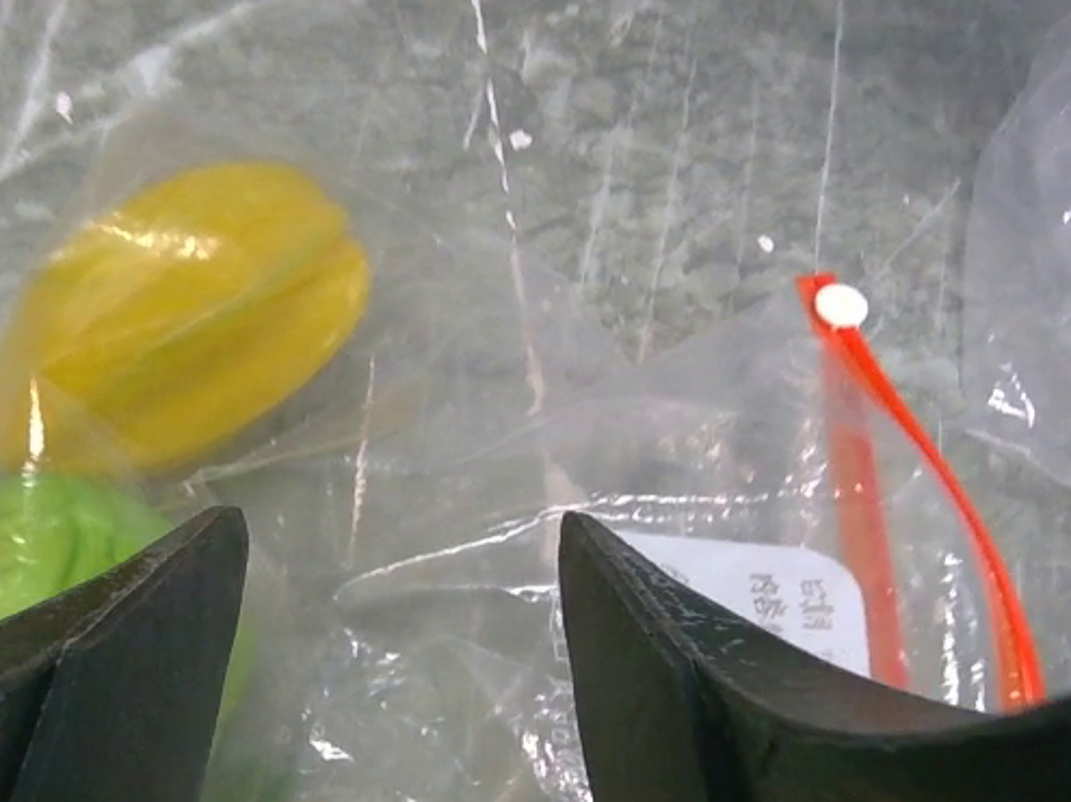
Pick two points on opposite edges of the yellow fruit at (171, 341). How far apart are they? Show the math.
True size ≈ 5.7 cm
Edge pixels: (97, 222), (231, 436)
Size in pixels = √((231 − 97)² + (436 − 222)²) = 252 px
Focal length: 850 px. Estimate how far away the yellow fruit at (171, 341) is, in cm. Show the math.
Depth = focal length × true size / size in pixels = 850 × 5.7 / 252 = 19.2 cm
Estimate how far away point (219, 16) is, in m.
0.252
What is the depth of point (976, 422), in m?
0.365
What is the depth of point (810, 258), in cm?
34.0
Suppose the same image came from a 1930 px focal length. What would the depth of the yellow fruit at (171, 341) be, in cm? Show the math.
Depth = focal length × true size / size in pixels = 1930 × 5.7 / 252 = 43.7 cm
